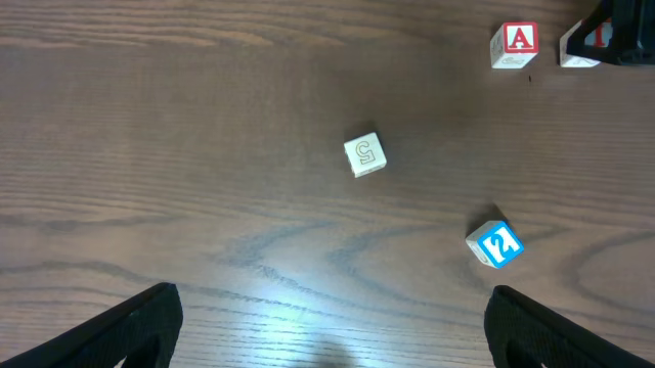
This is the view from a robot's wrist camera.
Turn the image upside down: which of the cube at [494, 243] or the block at [515, 40] would now appear lower? Answer: The block
If the arm reached for the image centre instead of the block at [515, 40], which way would it need to shift to reach the block at [515, 40], right or left? Answer: Right
Would cropping away the right half of this picture keep the block at [515, 40] in view? Answer: No
If this picture were rotated 90 degrees counterclockwise, which of the cube at [494, 243] or the block at [515, 40] would be further left? Answer: The block
